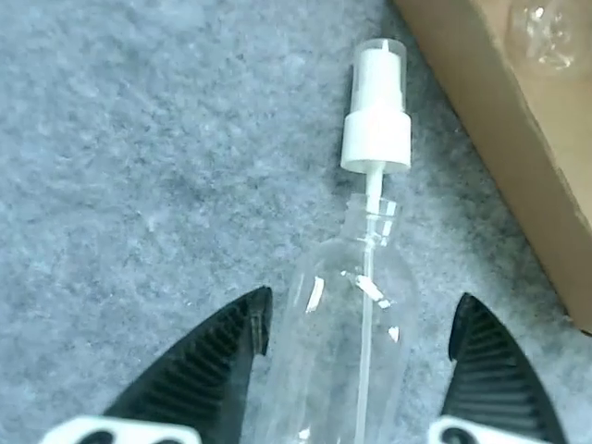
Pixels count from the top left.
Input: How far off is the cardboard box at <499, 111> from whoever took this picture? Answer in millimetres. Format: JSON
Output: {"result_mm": 129}
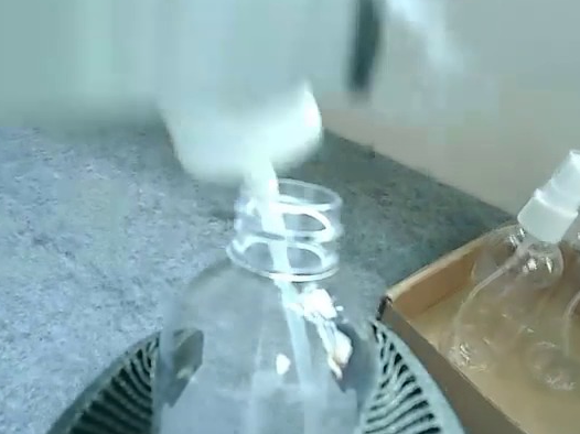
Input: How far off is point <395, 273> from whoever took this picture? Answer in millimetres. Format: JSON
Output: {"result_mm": 379}
